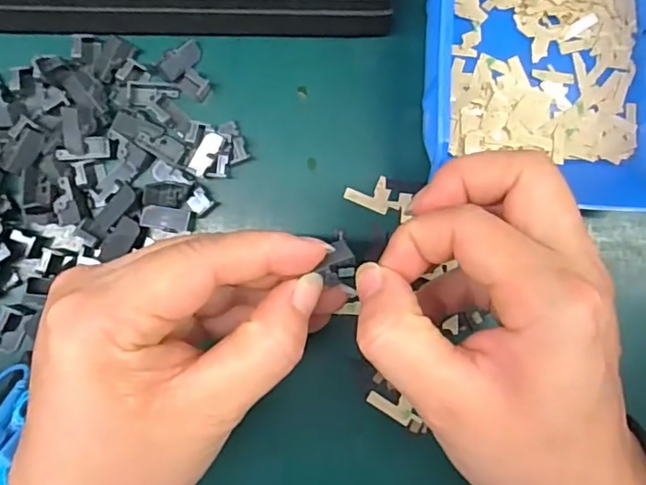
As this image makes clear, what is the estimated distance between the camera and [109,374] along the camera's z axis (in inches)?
6.15

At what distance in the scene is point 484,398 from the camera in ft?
0.533

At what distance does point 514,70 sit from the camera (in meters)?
0.257

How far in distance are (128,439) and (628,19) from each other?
28.2cm

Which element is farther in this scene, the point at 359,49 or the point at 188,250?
the point at 359,49

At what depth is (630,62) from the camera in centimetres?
25.8

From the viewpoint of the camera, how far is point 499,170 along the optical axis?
0.176 m

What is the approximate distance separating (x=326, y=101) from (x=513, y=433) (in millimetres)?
169

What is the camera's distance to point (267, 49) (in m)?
0.261

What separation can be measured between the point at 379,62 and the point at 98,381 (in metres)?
0.189

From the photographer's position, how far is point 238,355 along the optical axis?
170mm

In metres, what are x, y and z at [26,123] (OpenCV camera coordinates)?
(-0.134, -0.054, 0.249)

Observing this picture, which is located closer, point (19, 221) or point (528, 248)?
point (528, 248)

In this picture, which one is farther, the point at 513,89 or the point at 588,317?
the point at 513,89

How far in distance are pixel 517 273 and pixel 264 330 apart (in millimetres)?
77

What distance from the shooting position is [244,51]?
0.261 meters

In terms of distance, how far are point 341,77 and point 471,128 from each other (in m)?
0.068

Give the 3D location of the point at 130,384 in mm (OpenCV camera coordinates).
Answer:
(-53, 39, 160)

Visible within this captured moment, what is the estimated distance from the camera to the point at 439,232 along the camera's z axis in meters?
0.173

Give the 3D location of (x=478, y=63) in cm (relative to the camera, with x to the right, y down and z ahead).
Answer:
(7.7, -8.8, 25.8)

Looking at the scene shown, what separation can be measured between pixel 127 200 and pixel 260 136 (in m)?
0.067
